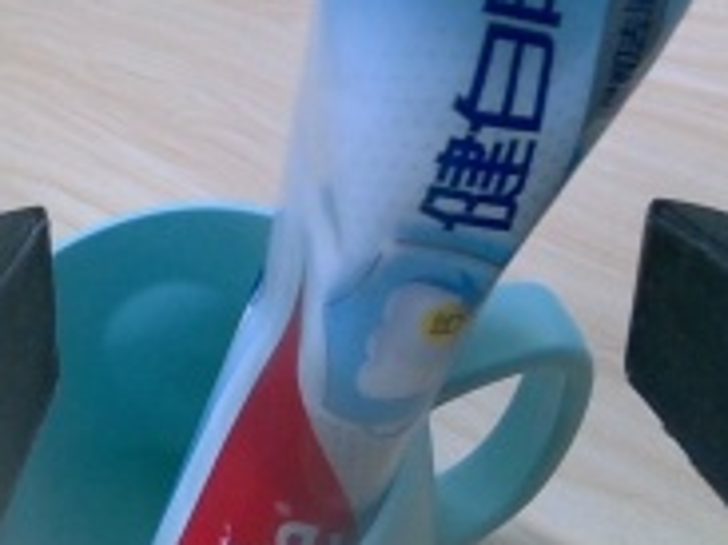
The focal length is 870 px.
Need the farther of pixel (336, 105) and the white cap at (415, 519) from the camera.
Not in view.

Where in the image do you see the tube, and how far from the camera (in cm)?
(483, 129), 8.4 cm

Based on this photo, what's the distance between pixel (459, 133) and the mug at (188, 328)?
Approximately 11.5 cm.

